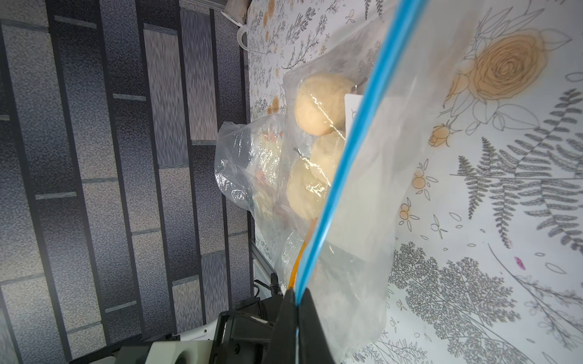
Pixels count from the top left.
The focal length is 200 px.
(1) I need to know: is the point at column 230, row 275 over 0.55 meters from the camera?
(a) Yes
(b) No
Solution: a
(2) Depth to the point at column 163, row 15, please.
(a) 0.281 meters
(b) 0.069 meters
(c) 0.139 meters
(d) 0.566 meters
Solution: d
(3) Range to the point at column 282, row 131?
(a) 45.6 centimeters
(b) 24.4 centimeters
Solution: a
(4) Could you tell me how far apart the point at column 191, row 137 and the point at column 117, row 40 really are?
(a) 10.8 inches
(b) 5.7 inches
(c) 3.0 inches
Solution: a
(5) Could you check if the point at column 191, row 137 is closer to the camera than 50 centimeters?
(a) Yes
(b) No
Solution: b
